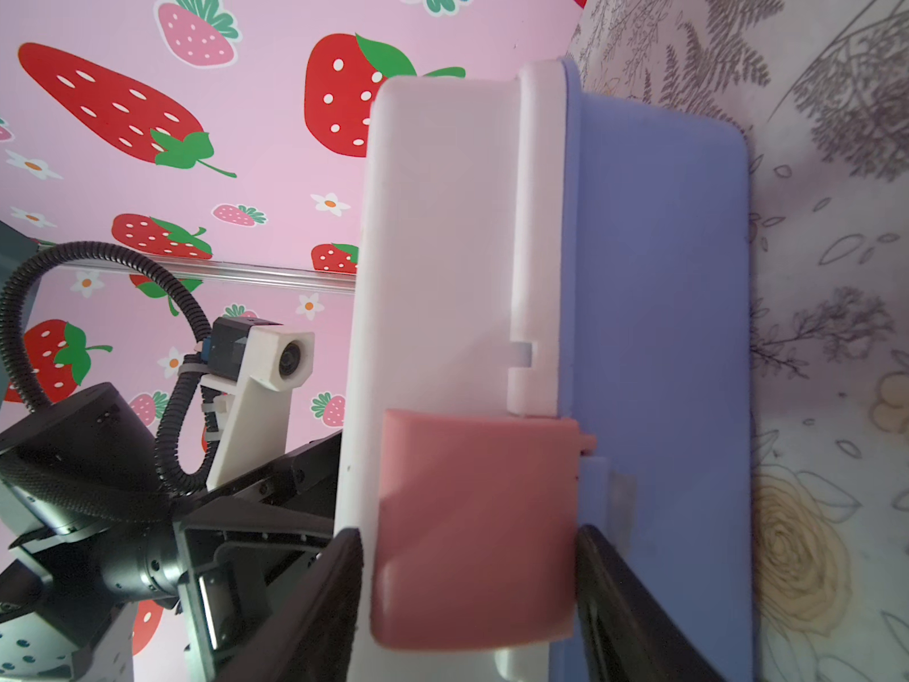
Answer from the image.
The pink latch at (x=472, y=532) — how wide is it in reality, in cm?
Around 4.7 cm.

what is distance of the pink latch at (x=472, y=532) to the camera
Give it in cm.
Around 8.9 cm.

